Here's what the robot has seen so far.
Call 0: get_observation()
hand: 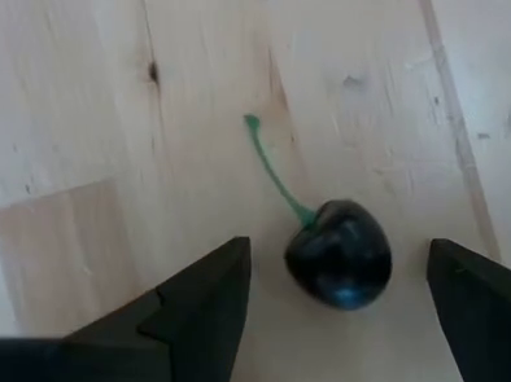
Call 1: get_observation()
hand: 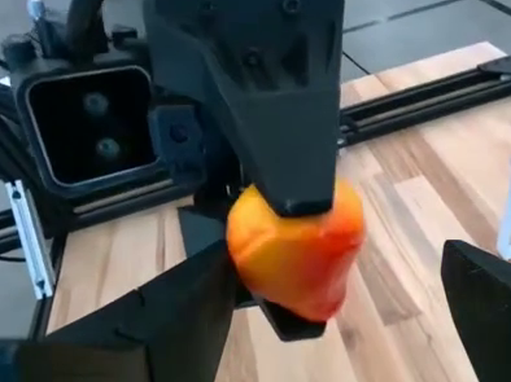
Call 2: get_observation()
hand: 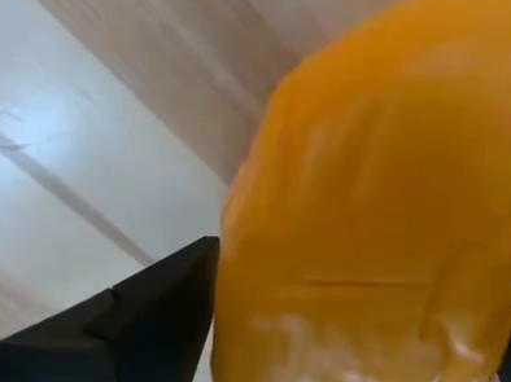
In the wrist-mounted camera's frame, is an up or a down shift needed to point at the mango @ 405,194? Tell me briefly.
The gripper should go up.
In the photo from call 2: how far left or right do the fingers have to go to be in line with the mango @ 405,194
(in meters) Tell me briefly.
That's 0.006 metres to the right.
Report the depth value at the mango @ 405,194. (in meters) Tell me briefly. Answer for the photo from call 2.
Approximately 0.069 metres.
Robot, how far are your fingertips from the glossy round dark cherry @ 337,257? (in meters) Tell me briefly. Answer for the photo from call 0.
The glossy round dark cherry @ 337,257 is 0.007 metres away.
